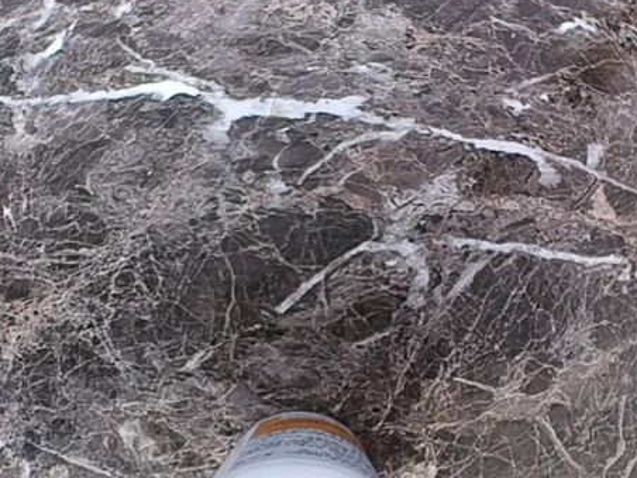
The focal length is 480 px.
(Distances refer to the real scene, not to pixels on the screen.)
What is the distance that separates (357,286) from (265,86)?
0.087m

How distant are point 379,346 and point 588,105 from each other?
5.76 inches

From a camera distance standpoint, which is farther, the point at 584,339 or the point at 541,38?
the point at 541,38

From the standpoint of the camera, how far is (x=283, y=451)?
4.26 inches

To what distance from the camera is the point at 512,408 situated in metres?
0.163

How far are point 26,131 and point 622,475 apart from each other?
11.53 inches

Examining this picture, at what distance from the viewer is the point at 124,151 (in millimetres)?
179

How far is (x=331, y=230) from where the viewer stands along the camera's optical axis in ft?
0.574

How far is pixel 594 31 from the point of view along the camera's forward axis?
0.205 m

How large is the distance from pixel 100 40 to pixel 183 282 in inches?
4.70

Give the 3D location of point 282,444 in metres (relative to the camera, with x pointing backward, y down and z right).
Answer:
(-0.116, 0.052, -0.009)

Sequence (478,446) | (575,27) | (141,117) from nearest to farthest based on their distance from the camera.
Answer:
(478,446) < (141,117) < (575,27)

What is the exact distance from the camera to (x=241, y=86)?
0.187 m

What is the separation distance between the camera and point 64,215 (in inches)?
6.76

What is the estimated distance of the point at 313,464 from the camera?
0.099 metres

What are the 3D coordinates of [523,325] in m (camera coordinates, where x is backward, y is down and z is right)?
(-0.170, 0.031, 0.078)

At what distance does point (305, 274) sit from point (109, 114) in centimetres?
10.4

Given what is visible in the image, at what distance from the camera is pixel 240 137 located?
0.596 ft

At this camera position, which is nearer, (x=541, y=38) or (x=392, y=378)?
(x=392, y=378)

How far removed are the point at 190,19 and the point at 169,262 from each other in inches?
4.30

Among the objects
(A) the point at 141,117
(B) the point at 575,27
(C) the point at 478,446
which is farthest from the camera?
(B) the point at 575,27

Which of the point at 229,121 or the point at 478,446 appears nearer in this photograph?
the point at 478,446

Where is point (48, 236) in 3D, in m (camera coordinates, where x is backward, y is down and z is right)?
(-0.170, -0.003, -0.106)
